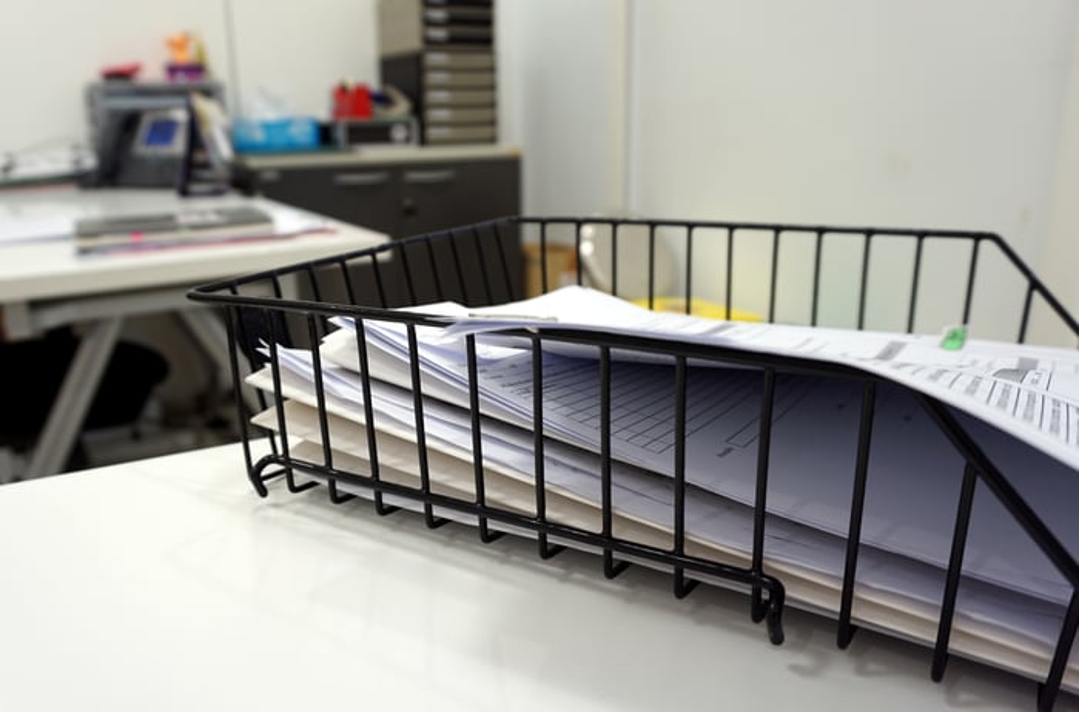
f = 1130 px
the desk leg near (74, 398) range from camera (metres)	2.41
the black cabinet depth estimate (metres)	3.57
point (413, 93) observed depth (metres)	3.63
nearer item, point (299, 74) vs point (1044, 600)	point (1044, 600)
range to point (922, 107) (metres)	2.72
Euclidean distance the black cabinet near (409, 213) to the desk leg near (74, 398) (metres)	1.40
